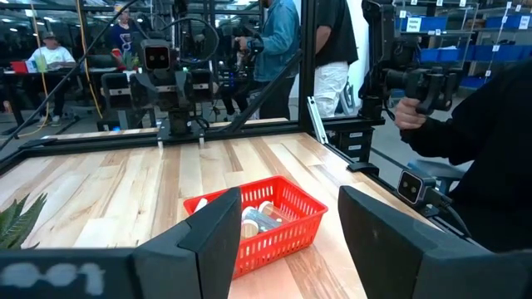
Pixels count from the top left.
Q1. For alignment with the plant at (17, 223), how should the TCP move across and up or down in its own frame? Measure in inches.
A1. You'd move 11.8 in left and 5.0 in down.

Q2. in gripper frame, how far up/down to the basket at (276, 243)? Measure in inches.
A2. You'd move 5.9 in down.

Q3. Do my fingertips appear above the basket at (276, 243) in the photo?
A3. Yes.

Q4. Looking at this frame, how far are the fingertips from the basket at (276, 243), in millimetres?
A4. The gap is 218 mm.

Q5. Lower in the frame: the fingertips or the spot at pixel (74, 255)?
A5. In the frame, the spot at pixel (74, 255) appears lower than the fingertips.

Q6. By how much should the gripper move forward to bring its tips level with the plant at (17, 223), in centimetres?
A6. The plant at (17, 223): 16.5 cm.

